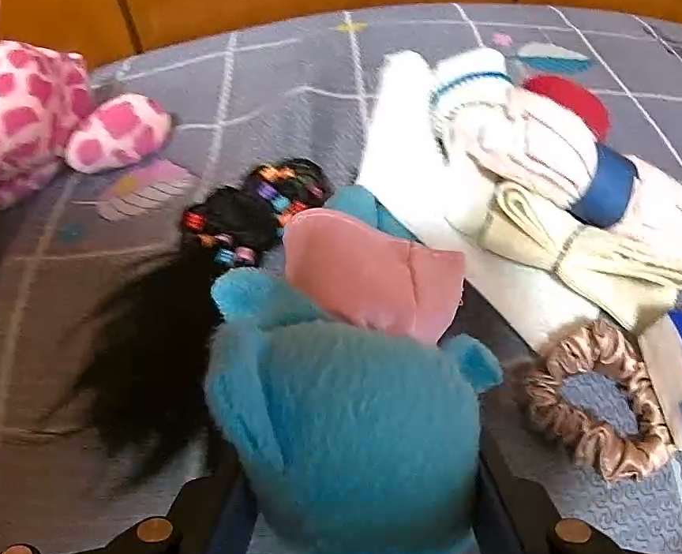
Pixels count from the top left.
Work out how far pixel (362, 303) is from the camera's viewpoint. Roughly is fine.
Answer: 130 mm
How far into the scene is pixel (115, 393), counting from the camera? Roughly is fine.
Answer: 199 mm
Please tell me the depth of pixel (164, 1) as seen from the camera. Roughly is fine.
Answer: 408 mm
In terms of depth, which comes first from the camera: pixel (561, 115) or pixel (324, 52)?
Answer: pixel (561, 115)
